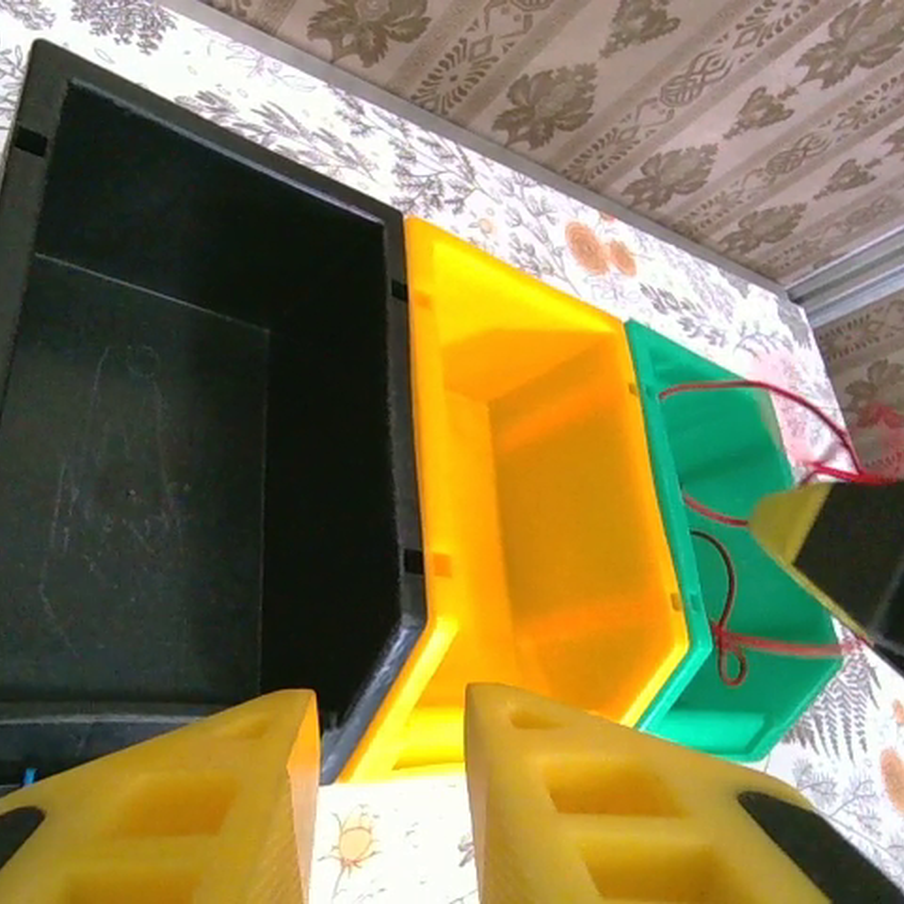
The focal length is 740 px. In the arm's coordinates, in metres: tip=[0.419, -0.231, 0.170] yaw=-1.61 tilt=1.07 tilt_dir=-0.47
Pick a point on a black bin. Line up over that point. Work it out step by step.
Black bin: pixel (145, 473)
Going straight down, the gripper lands at: (65, 778)
Offset right in the picture: about 0.008 m
Offset up in the picture: about 0.093 m
Picture right, in the arm's axes = (cos(yaw), sin(yaw)) = (cos(-1.61), sin(-1.61)) = (-0.039, -0.999)
Picture up, in the arm's axes = (-sin(yaw), cos(yaw)) = (0.999, -0.039)
Move = offset right * picture right + offset up * picture up = 0.008 * (-0.039, -0.999) + 0.093 * (0.999, -0.039) = (0.093, -0.012) m
Goal = tip + move = (0.419, -0.231) + (0.093, -0.012) = (0.512, -0.243) m
Distance to move = sqrt(0.093^2 + (-0.012)^2) = 0.094 m
Lined up before the move (within 0.02 m)? 0.094 >= 0.02, so no
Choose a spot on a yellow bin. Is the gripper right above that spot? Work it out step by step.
Yellow bin: pixel (539, 490)
Going straight down, the gripper lands at: (65, 778)
Offset right in the picture: about 0.173 m
Offset up in the picture: about 0.119 m
Picture right, in the arm's axes = (cos(yaw), sin(yaw)) = (cos(-1.61), sin(-1.61)) = (-0.039, -0.999)
Picture up, in the arm's axes = (-sin(yaw), cos(yaw)) = (0.999, -0.039)
Move = offset right * picture right + offset up * picture up = 0.173 * (-0.039, -0.999) + 0.119 * (0.999, -0.039) = (0.112, -0.177) m
Goal = tip + move = (0.419, -0.231) + (0.112, -0.177) = (0.531, -0.408) m
Distance to move = sqrt(0.112^2 + (-0.177)^2) = 0.209 m
Lined up (within 0.02 m)? 0.209 >= 0.02, so no
